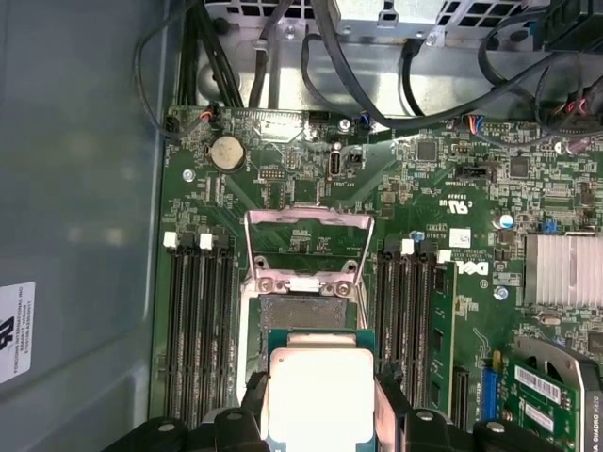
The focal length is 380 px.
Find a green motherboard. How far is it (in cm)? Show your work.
Location: (436, 188)
Opposite edges: (157, 264), (523, 278)
Size in pixels = sqrt((523 - 157)**2 + (278 - 264)**2) = 366 px
True size ~ 22.5 cm
Distance = focal length * true size / size in pixels = 380 * 22.5 / 366 = 23.4 cm
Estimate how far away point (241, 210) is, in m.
0.231
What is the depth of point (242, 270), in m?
0.228
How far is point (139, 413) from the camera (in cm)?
22.2
